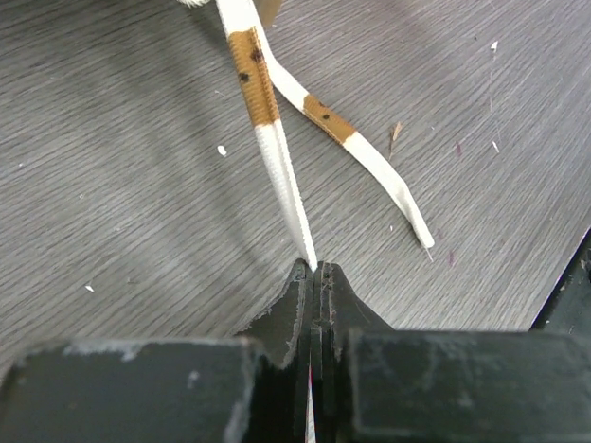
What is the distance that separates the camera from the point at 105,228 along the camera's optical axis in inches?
6.62

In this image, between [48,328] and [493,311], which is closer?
[48,328]

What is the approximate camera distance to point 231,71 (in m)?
0.21

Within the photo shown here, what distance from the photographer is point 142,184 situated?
6.99 inches

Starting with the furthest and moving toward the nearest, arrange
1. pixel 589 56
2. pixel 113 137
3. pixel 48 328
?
pixel 589 56 → pixel 113 137 → pixel 48 328

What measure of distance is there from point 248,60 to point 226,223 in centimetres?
7.9

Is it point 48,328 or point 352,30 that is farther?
point 352,30

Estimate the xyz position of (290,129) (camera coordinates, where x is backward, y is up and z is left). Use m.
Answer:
(-0.211, 0.047, 0.002)

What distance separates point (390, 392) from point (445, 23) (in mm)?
307

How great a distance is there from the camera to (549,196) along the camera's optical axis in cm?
27.7

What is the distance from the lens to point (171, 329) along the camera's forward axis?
168 millimetres

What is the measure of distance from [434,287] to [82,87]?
0.19 meters

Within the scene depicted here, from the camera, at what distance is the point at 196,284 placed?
176 mm

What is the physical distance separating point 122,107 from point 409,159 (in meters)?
0.15

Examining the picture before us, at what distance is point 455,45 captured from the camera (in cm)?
27.7

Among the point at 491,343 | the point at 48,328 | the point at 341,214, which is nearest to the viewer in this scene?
the point at 491,343

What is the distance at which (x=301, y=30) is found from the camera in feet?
0.75

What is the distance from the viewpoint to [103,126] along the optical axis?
0.18 meters

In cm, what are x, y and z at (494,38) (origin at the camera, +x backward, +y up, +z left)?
(-29.8, 13.9, -15.2)

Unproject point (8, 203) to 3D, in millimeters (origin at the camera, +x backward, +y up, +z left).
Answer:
(-158, 7, 105)

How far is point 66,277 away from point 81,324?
0.02 meters

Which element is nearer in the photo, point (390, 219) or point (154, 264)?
point (154, 264)

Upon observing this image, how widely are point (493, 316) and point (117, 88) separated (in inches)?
9.05
